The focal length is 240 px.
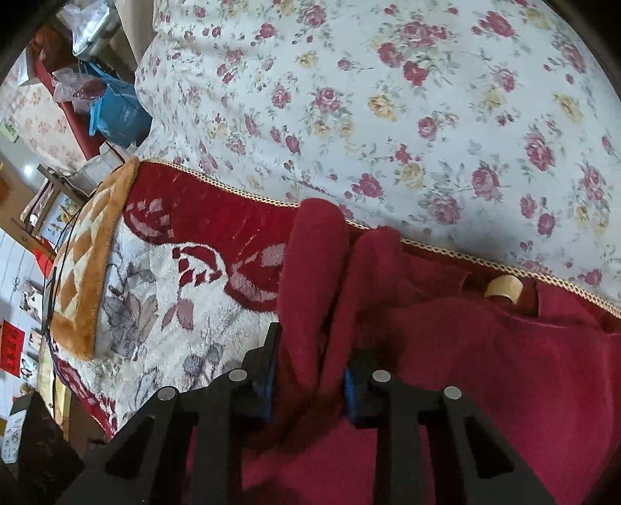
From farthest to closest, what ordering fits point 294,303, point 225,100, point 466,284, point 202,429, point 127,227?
point 127,227 > point 225,100 > point 466,284 > point 294,303 > point 202,429

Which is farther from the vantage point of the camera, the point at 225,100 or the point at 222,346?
the point at 225,100

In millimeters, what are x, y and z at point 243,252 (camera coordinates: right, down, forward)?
(-78, -19, 286)

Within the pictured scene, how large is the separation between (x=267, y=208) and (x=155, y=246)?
0.635ft

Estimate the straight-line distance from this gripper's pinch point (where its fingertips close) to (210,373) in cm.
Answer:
13.7

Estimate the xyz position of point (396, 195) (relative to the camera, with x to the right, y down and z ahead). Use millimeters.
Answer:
(84, -67, 204)

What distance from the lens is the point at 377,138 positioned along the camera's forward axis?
182 mm

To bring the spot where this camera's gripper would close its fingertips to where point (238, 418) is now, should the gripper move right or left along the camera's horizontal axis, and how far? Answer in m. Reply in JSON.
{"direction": "left", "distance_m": 0.023}

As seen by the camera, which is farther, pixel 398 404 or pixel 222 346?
pixel 222 346

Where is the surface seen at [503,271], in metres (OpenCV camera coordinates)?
(0.187, 0.004, 0.168)

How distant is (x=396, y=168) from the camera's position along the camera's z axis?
187 millimetres

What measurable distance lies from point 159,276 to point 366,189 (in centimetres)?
32.2

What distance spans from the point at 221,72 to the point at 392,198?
0.306 m

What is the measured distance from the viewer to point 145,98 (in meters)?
0.380

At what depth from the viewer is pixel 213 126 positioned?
0.955 feet

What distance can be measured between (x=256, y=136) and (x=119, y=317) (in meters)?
0.342

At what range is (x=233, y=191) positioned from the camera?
1.129 ft

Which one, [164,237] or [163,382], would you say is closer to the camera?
[163,382]

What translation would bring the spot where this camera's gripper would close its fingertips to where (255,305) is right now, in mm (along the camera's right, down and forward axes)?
(-51, 1, 102)

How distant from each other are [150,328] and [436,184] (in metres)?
0.389

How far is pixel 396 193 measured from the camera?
0.665ft

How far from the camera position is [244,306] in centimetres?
23.1

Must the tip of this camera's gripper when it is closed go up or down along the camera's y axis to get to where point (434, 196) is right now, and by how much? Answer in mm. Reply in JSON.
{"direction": "up", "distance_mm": 99}

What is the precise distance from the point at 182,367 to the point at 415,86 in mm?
335

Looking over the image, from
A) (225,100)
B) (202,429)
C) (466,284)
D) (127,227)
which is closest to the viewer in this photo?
(202,429)

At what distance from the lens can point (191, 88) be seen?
11.07 inches

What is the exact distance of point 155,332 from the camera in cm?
27.6
